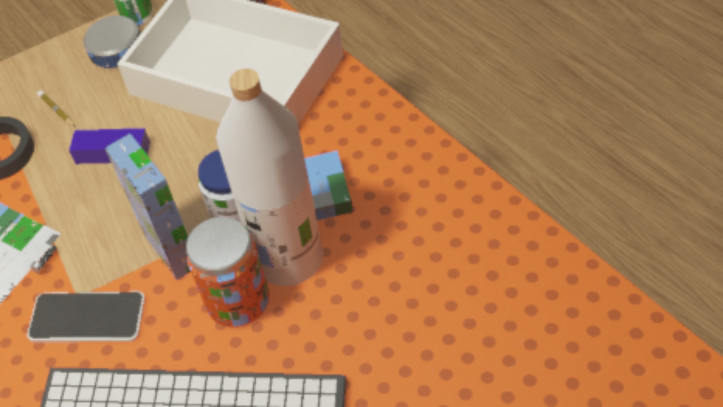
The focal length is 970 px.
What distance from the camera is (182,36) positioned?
147.5cm

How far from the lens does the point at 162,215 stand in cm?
111.0

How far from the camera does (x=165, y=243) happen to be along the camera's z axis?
1145 millimetres

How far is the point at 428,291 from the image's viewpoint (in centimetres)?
116.7

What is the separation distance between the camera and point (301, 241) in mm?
1131

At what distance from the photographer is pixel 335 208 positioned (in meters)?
1.23

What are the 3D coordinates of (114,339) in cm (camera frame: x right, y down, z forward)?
(-30.0, 16.4, 115.2)

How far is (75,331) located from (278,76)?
0.48 metres

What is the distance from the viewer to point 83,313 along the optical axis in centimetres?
117.7

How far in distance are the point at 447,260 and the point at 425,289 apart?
0.162 feet

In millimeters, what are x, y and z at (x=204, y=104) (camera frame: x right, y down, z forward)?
(-219, -137, 1348)

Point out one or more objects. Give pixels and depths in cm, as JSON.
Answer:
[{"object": "phone", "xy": [87, 317], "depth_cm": 117.2}, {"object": "bottle", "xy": [270, 180], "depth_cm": 102.8}]

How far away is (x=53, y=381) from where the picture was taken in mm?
1111
